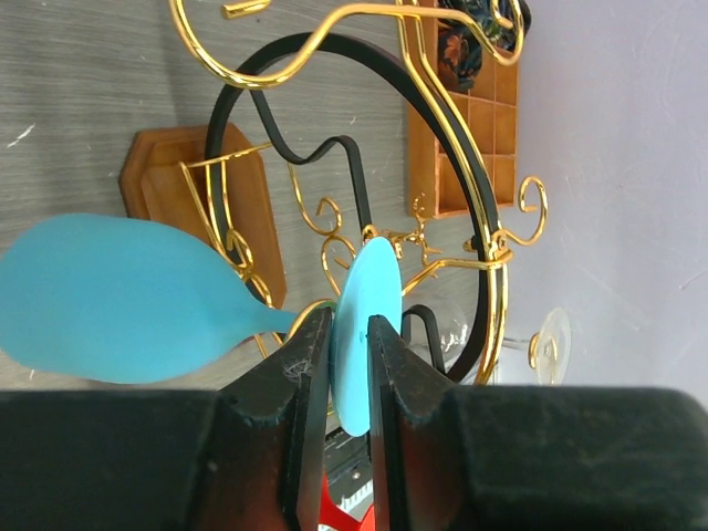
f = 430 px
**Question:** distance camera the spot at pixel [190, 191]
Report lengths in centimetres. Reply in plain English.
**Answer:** Measured from the camera, the spot at pixel [190, 191] is 37.6 cm away.

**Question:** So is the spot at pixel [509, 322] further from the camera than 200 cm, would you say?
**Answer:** No

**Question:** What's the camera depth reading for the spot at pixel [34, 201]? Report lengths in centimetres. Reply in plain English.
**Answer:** The camera is separated from the spot at pixel [34, 201] by 31.0 cm.

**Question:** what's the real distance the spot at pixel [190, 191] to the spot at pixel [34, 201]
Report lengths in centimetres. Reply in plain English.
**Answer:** The real-world distance between the spot at pixel [190, 191] and the spot at pixel [34, 201] is approximately 11.3 cm.

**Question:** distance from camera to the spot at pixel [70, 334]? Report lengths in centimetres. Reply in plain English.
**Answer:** From the viewpoint of this photo, the spot at pixel [70, 334] is 18.4 cm away.

